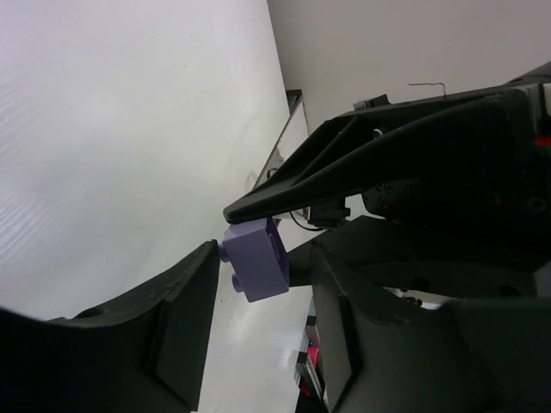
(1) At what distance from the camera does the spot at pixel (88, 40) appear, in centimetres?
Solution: 27.2 centimetres
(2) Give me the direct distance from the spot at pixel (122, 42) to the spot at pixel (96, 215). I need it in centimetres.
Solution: 15.9 centimetres
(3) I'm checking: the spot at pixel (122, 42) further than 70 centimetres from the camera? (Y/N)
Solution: N
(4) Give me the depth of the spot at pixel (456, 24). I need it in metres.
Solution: 0.623 metres
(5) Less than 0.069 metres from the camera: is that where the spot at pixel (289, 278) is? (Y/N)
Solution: N
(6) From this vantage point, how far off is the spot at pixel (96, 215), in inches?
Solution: 11.3 inches
